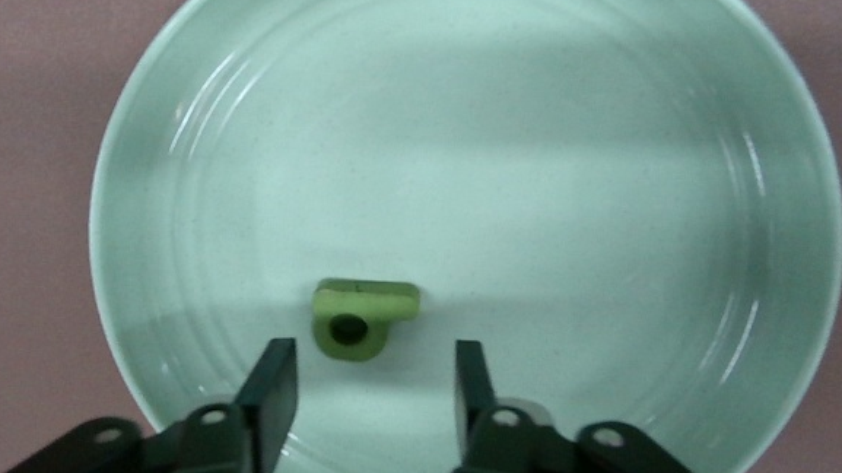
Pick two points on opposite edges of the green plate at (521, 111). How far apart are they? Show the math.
True size ≈ 19.2 cm
Edge pixels: (90, 237), (835, 167)
Size in pixels = √((835 − 90)² + (237 − 167)²) = 748 px
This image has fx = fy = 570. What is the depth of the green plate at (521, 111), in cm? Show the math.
Distance = focal length × true size / size in pixels = 570 × 19.2 / 748 = 14.6 cm
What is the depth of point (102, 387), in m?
0.20
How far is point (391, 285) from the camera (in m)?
0.17
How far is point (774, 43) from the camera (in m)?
0.13
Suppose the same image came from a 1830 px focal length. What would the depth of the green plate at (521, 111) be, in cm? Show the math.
Distance = focal length × true size / size in pixels = 1830 × 19.2 / 748 = 47.0 cm
